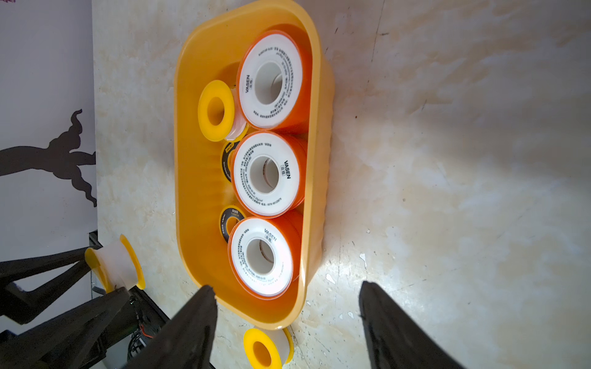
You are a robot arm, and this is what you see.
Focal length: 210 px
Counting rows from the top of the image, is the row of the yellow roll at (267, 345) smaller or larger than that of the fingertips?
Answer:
larger
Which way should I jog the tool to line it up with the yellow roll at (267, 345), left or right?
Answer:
left
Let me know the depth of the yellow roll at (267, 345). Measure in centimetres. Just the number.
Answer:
23.4
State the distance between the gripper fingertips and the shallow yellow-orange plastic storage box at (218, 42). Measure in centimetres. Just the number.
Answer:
21.4
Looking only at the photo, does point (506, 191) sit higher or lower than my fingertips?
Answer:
higher
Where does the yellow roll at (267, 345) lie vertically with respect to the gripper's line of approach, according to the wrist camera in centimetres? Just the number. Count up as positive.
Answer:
-17.4
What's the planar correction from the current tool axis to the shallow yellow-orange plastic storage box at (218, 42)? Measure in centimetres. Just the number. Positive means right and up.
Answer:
-7.0, 10.8
